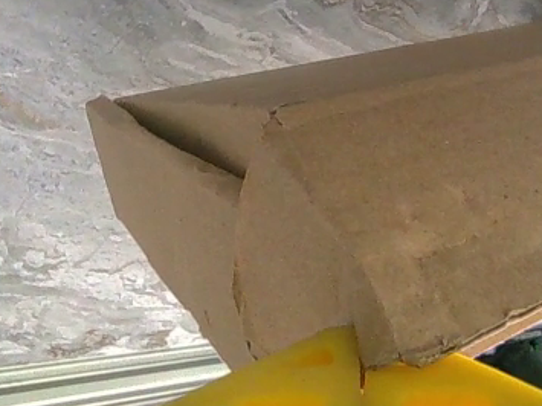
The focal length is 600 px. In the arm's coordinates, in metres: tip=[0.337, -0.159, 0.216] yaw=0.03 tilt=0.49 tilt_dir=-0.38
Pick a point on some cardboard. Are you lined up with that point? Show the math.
Cardboard: pixel (423, 194)
Where the gripper would land: (316, 287)
Offset right in the image ≈ 0.019 m
Offset up in the image ≈ 0.015 m
Image right, in the arm's axes = (cos(yaw), sin(yaw)) = (cos(0.03), sin(0.03)) = (1.000, 0.030)
Image up, in the arm's axes = (-sin(yaw), cos(yaw)) = (-0.030, 1.000)
Move = offset right × image right + offset up × image up = 0.019 × (1.000, 0.030) + 0.015 × (-0.030, 1.000) = (0.019, 0.016) m
Goal = tip + move = (0.337, -0.159) + (0.019, 0.016) = (0.356, -0.143) m
Length of the move = √(0.019² + 0.016²) = 0.025 m
Lined up (within 0.02 m)? 0.025 ≥ 0.02, so no
